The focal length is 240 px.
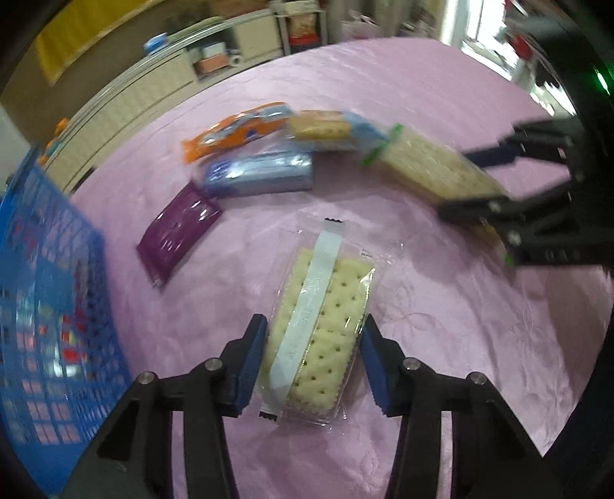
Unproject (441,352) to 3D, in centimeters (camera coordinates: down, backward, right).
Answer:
(5.2, -10.7, 7.2)

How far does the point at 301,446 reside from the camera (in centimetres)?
9.4

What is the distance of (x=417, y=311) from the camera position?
0.118m

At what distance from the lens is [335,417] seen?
0.100 metres

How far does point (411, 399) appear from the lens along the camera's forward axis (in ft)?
0.203

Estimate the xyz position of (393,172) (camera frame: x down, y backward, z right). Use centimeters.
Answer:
(-6.0, -15.3, 6.0)

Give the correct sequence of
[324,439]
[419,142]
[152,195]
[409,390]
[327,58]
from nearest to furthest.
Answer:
[409,390] → [324,439] → [419,142] → [152,195] → [327,58]

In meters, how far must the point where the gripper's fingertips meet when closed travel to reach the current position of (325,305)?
0.018

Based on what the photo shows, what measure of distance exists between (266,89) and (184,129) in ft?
0.352

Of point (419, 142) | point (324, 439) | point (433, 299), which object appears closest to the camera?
point (324, 439)

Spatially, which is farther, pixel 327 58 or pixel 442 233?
pixel 327 58

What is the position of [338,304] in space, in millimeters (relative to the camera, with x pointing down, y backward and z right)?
(24, -119, 15)

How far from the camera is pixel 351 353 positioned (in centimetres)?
10.6

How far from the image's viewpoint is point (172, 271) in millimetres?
142

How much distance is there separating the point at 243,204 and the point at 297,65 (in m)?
0.250

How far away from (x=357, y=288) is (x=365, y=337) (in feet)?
0.089

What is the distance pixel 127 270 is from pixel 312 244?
14.9 cm

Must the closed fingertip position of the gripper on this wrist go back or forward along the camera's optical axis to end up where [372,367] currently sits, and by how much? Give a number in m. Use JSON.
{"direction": "back", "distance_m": 0.039}

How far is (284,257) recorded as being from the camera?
139 millimetres

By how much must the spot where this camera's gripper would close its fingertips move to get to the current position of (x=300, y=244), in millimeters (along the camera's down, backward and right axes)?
(-42, -11, -5)

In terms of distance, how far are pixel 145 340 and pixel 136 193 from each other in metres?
0.145

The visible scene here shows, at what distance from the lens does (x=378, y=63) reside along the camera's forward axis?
0.780 feet

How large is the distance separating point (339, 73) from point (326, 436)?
350 mm

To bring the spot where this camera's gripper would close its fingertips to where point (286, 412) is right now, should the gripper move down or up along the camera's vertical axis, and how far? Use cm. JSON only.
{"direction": "down", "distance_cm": 4.6}

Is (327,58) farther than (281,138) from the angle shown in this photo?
Yes

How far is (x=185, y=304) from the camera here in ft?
0.435

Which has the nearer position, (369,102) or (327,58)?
(369,102)
